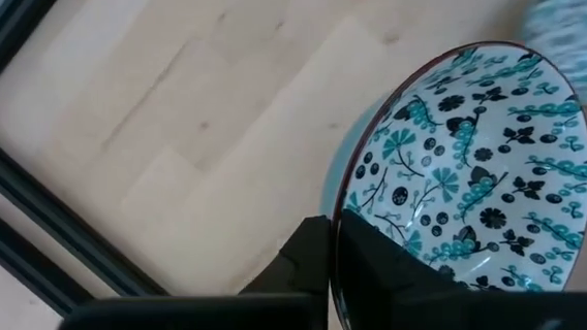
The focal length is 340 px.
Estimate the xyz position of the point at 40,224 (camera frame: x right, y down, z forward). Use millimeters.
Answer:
(-226, 53, 298)

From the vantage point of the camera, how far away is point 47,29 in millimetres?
298

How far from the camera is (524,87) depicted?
0.141 m

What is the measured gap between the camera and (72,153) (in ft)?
1.011

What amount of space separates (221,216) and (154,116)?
0.359ft

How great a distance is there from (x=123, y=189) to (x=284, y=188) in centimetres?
15.0

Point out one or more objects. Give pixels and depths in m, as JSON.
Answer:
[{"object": "bowl", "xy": [469, 170], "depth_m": 0.161}]

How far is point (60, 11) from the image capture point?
29.6 centimetres

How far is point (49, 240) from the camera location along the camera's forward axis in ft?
0.991

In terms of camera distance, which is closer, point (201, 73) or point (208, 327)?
point (208, 327)

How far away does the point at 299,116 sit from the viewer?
0.299 m

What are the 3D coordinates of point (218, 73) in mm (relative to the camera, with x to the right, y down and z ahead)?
(-67, -81, 298)

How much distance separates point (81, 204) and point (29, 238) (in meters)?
0.051

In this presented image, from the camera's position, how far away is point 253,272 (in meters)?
0.314

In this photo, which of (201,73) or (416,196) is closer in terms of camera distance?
(416,196)

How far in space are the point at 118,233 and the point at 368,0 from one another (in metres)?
0.311

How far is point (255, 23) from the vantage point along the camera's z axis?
292 millimetres
